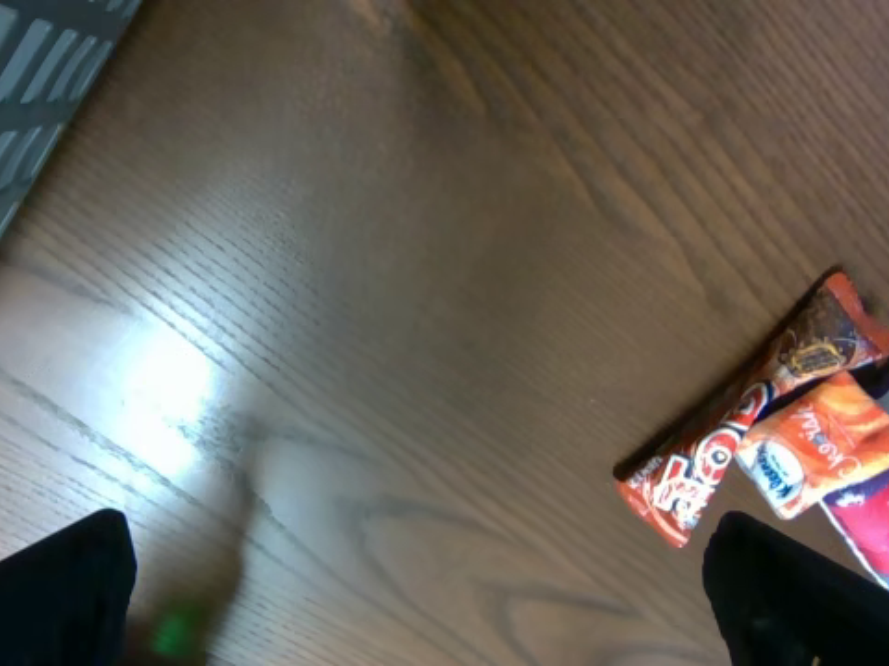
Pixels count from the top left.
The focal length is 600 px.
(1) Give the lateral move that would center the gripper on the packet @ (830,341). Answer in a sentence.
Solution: The lateral shift required before the jaws line up with the packet @ (830,341) is 22.5 cm to the right.
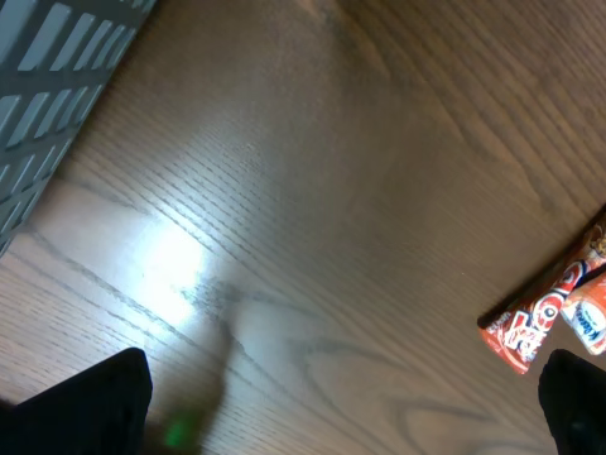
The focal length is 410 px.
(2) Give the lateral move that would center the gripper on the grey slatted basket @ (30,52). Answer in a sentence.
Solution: The lateral shift required before the jaws line up with the grey slatted basket @ (30,52) is 10.4 cm to the left.
